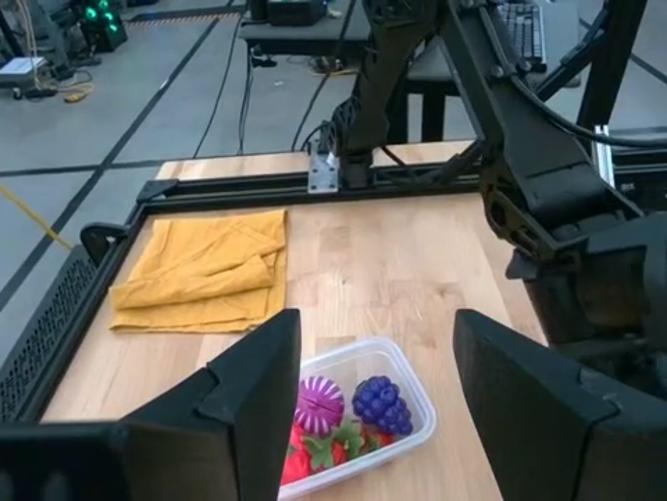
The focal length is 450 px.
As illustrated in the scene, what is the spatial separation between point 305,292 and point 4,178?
299.2cm

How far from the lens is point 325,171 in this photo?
0.792 metres

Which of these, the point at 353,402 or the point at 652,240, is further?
the point at 353,402

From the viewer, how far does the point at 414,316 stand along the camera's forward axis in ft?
1.843

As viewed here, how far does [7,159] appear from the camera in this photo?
297.8 cm

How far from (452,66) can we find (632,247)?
196 mm

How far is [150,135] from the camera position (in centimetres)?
309.2

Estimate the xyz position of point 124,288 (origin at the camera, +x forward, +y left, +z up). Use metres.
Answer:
(0.594, 0.275, -0.050)

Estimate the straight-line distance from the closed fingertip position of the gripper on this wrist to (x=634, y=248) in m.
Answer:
0.214

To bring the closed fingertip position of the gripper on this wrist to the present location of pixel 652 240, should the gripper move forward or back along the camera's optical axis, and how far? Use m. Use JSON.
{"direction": "forward", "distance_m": 0.133}

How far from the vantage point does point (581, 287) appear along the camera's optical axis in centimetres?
28.5

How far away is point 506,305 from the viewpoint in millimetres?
562

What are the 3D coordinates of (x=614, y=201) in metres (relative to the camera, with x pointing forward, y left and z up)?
(0.310, -0.197, 0.035)

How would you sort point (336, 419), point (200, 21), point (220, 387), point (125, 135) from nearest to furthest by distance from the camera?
point (220, 387) < point (336, 419) < point (125, 135) < point (200, 21)

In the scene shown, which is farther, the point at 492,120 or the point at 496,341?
the point at 492,120

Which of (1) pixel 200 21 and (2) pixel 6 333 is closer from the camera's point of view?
(2) pixel 6 333

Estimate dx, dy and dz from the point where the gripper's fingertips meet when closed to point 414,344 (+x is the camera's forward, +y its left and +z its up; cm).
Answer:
(41.9, -8.4, -9.0)

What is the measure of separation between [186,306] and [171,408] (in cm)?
56.9

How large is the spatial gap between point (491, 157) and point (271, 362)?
297mm

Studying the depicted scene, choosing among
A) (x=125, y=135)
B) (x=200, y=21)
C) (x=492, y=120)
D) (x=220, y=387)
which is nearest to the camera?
(x=220, y=387)

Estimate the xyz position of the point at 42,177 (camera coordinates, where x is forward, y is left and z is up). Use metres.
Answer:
(2.766, 1.784, 0.447)

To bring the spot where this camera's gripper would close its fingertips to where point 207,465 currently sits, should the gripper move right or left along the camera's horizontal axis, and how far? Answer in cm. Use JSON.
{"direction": "left", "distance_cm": 2.6}

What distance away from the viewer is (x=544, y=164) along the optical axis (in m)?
0.317

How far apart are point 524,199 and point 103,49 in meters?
5.476

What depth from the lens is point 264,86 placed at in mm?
3514

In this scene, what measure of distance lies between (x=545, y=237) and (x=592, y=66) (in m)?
0.472

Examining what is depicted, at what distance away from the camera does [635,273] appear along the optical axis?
249 mm
